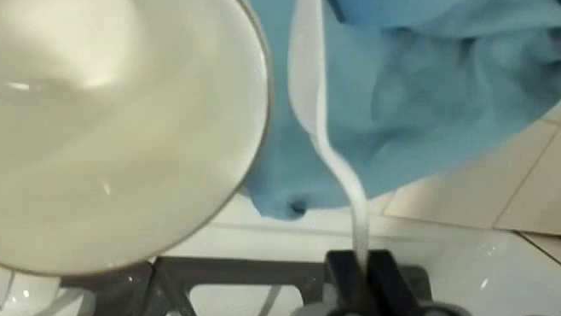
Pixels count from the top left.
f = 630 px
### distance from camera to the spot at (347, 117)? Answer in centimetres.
28.3 centimetres

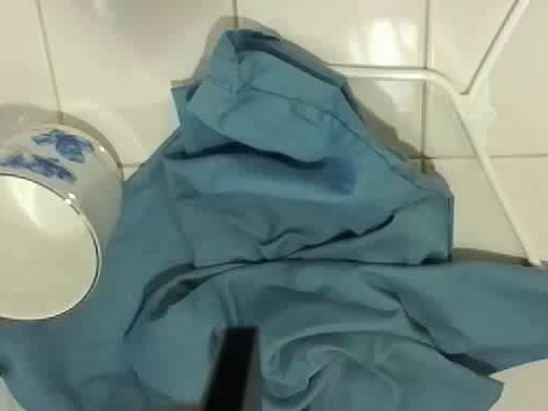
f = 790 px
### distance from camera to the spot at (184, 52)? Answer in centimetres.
47.5 centimetres

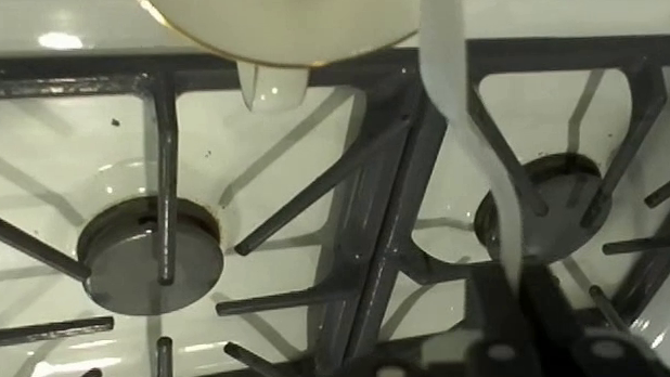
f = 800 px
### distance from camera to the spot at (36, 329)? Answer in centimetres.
36.7 centimetres

